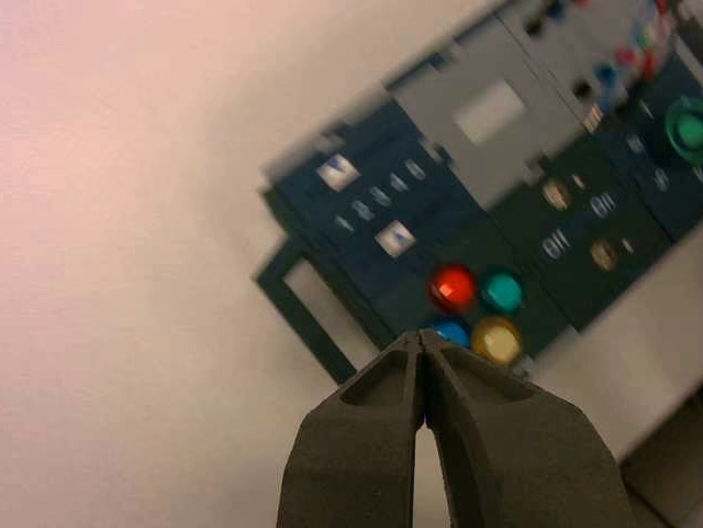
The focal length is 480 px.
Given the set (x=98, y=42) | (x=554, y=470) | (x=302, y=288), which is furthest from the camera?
(x=98, y=42)

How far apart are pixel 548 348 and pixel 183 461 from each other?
0.942ft

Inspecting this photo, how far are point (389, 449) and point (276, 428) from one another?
0.332m

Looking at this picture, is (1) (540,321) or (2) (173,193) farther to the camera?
(2) (173,193)

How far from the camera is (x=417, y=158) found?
317 mm

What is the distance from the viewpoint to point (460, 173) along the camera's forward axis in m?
0.318

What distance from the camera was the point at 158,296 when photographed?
1.266 ft

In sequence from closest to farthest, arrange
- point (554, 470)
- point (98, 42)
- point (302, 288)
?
point (554, 470) → point (302, 288) → point (98, 42)

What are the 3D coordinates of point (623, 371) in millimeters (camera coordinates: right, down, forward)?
(241, 95, 402)

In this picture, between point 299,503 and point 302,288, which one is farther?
point 302,288

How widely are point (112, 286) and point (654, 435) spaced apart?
628mm

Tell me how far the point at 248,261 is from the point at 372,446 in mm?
330

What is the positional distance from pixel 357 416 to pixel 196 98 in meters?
0.376

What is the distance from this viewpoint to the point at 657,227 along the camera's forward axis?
0.323 meters

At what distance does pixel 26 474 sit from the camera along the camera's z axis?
37.0 cm

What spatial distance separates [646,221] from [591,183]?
0.049 m

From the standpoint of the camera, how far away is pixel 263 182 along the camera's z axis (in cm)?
39.8

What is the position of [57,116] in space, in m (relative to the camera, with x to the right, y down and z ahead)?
(-0.229, -0.116, 0.391)

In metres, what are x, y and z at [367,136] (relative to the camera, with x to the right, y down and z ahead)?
(0.011, -0.084, 0.316)

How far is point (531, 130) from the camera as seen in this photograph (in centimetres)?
32.4

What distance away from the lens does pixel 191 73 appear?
0.401 meters

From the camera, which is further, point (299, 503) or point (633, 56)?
point (633, 56)

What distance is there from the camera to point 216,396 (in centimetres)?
38.3
